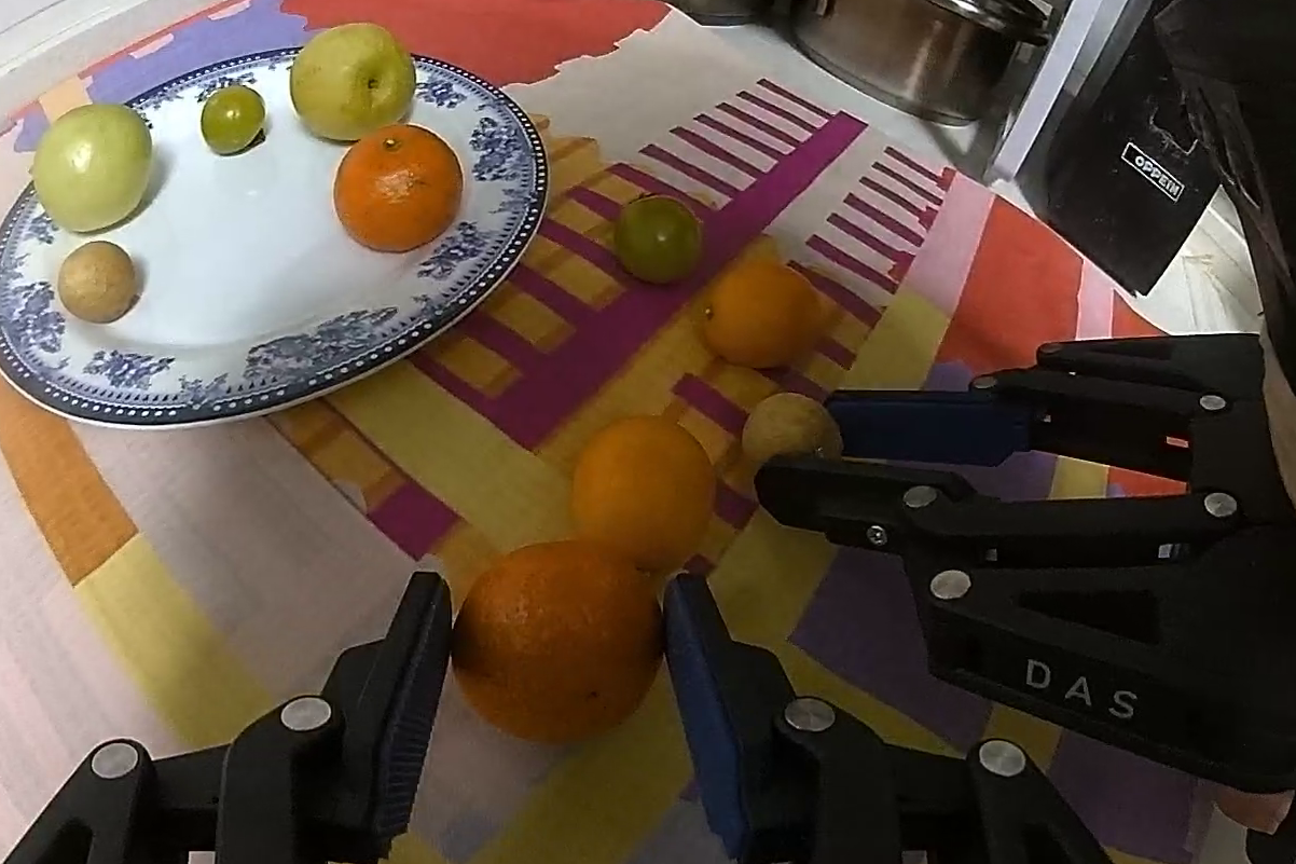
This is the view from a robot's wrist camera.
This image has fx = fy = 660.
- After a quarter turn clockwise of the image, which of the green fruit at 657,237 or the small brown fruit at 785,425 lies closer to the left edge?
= the small brown fruit
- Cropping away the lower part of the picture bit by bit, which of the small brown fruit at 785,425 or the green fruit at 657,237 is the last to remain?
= the green fruit
